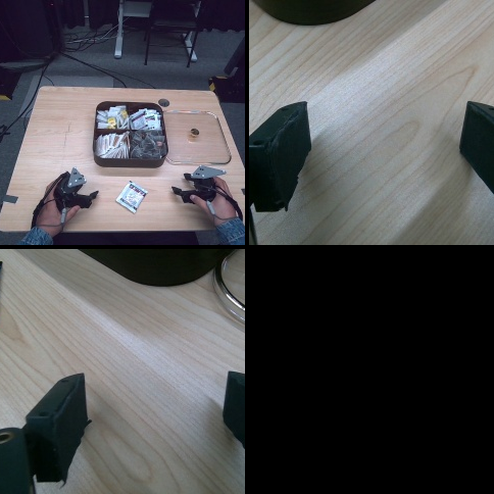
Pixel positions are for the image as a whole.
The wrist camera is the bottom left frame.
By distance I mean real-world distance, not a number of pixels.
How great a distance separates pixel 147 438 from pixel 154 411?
0.01 metres

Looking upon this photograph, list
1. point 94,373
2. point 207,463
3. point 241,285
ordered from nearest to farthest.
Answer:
point 207,463, point 94,373, point 241,285

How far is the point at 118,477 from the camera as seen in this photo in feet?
0.32

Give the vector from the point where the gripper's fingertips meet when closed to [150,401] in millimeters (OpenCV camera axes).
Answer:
(-2, 9, 0)

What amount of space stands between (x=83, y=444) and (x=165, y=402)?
0.04 meters

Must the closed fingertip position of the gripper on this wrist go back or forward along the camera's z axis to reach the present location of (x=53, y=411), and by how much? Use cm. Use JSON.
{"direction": "back", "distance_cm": 4.8}

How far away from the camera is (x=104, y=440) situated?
0.10m

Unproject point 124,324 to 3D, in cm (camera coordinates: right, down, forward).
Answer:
(0.1, -2.9, 13.7)

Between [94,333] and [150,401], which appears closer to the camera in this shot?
[150,401]

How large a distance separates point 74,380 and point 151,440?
46 mm

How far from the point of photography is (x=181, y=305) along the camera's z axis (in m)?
0.14

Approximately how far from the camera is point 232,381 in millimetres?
82

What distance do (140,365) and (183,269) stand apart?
0.07 meters

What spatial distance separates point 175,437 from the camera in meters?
0.10

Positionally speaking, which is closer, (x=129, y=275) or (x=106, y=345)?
(x=106, y=345)

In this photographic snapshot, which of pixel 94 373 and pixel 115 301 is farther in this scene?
pixel 115 301

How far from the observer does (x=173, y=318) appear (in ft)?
0.45

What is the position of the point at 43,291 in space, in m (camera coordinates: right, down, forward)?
(-0.054, -0.056, 0.157)

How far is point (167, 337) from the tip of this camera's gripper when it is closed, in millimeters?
34

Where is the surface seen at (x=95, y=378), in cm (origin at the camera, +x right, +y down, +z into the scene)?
(-1.4, 0.4, 12.1)

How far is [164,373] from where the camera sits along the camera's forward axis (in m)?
0.12

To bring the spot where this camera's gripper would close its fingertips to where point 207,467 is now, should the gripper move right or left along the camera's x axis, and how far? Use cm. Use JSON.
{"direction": "right", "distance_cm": 2.1}

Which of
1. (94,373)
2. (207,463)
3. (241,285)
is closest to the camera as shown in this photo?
(207,463)

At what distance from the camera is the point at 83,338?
0.13m

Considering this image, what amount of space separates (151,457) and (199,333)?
0.08 metres

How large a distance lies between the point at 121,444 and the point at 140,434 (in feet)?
0.03

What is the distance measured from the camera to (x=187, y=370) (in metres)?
0.12
